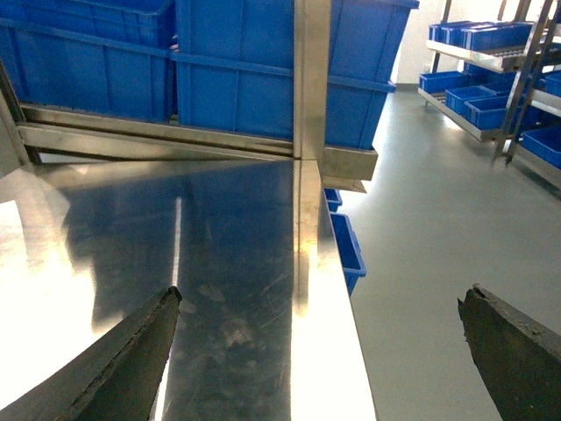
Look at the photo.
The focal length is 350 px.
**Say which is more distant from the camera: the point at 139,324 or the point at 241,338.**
The point at 241,338

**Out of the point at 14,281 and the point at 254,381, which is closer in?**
The point at 254,381

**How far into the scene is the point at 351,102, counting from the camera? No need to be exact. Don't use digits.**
Seventy-seven centimetres

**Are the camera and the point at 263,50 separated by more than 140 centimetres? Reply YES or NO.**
NO

